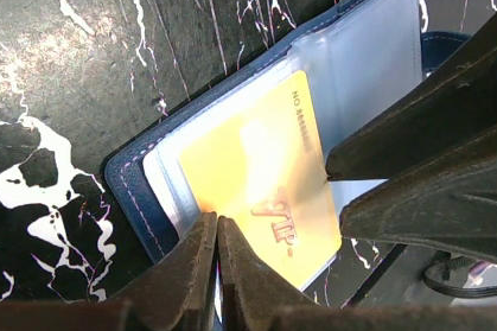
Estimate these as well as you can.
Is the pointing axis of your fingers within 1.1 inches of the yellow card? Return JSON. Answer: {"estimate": true}
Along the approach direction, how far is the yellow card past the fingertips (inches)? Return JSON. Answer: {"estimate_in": 0.7}
